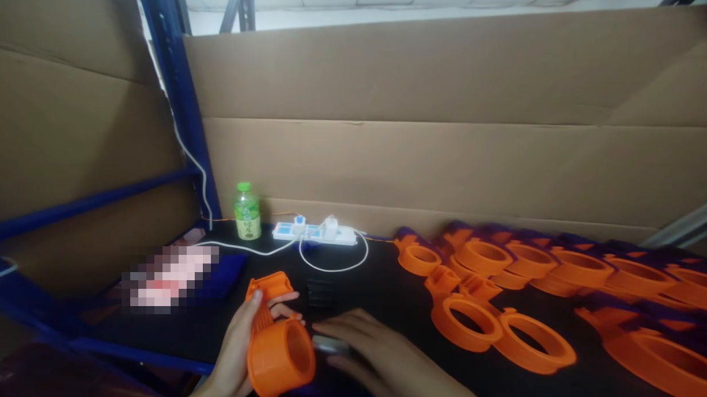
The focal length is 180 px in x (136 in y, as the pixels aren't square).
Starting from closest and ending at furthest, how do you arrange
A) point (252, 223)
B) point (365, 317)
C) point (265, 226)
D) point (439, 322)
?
point (365, 317), point (439, 322), point (252, 223), point (265, 226)

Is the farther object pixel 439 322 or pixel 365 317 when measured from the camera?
pixel 439 322

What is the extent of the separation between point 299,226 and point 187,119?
17.40 inches

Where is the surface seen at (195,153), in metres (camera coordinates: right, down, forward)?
(-0.377, -0.146, 0.363)

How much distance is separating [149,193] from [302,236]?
0.396 m

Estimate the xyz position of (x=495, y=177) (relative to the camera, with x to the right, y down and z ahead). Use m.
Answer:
(0.312, -0.064, 0.527)

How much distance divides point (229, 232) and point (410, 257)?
1.650ft

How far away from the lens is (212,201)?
463 millimetres

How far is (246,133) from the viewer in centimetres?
37.2

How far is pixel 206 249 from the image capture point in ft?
1.704

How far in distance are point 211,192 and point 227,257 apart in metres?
0.252

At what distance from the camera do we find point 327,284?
38.3 cm

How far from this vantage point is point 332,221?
0.491 meters

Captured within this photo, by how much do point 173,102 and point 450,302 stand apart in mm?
726

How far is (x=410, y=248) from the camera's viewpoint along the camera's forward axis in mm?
492

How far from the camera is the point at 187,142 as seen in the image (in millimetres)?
342

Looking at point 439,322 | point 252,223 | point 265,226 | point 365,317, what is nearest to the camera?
point 365,317

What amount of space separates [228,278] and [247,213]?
0.596 feet

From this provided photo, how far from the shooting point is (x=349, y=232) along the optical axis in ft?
1.793

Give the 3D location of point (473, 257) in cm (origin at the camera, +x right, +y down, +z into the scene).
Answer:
(24.0, 16.3, 47.7)

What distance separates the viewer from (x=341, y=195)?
503 mm
